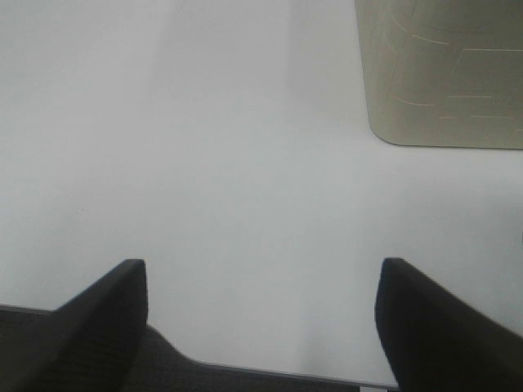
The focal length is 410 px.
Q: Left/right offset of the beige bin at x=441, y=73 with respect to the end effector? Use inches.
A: right 5.8
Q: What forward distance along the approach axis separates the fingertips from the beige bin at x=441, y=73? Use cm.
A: 23.0
